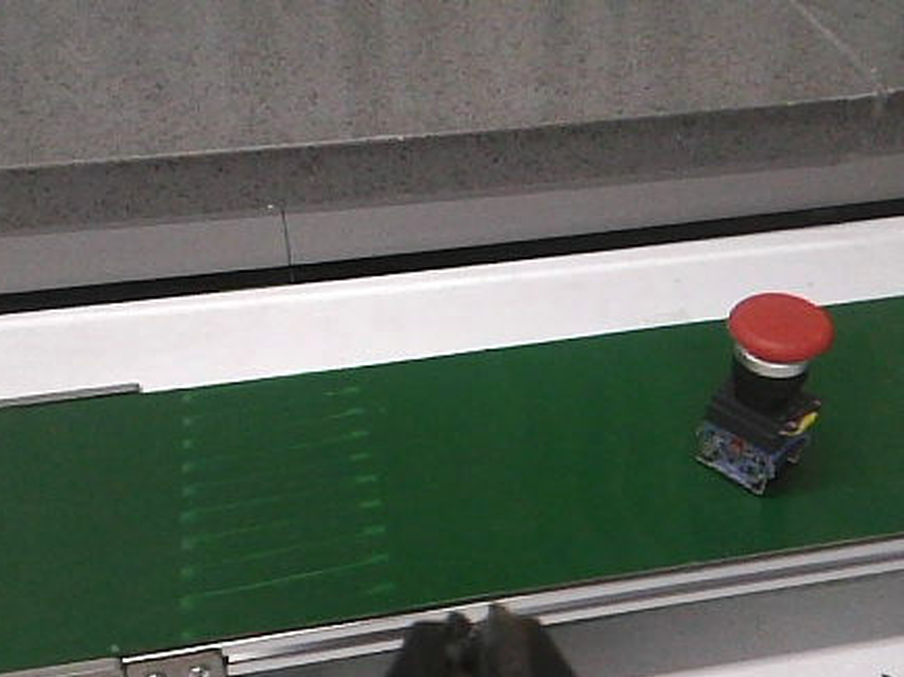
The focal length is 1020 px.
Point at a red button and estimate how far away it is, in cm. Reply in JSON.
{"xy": [778, 327], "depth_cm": 39.9}
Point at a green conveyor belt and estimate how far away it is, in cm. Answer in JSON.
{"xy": [127, 524], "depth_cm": 41.8}
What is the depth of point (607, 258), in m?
0.680
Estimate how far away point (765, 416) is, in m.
0.410
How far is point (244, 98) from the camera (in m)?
0.618
